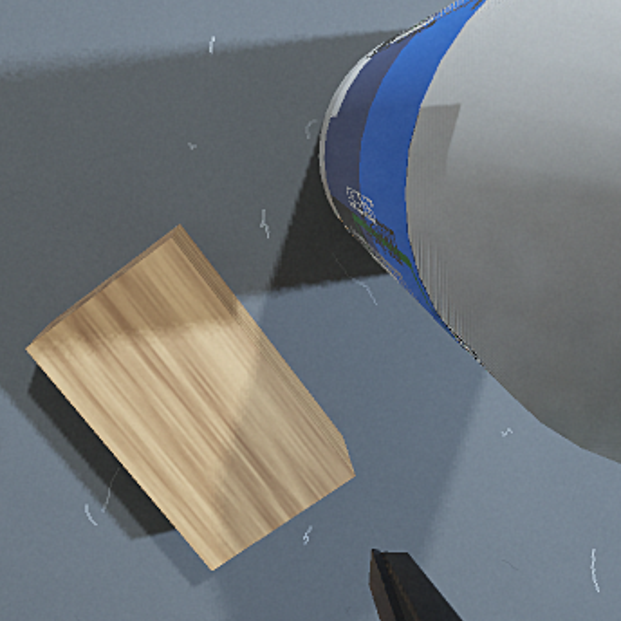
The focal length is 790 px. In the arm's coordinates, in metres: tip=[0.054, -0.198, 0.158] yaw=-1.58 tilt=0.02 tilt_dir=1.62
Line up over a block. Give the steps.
Block: pixel (194, 399)
Going straight down, the gripper lands at: (186, 402)
Error right in the image ≈ 0.002 m
Error up in the image ≈ 0.001 m
Image right, in the arm's axes = (cos(yaw), sin(yaw)) = (cos(-1.58), sin(-1.58)) = (-0.009, -1.000)
Image up, in the arm's axes = (-sin(yaw), cos(yaw)) = (1.000, -0.009)
Move = error right × image right + error up × image up = 0.002 × (-0.009, -1.000) + 0.001 × (1.000, -0.009) = (0.001, -0.002) m
New position = tip + move = (0.054, -0.198) + (0.001, -0.002) = (0.055, -0.200) m
Distance to move = √(0.001² + (-0.002)²) = 0.002 m
Lined up already (within 0.02 m)? 0.002 < 0.02, so yes
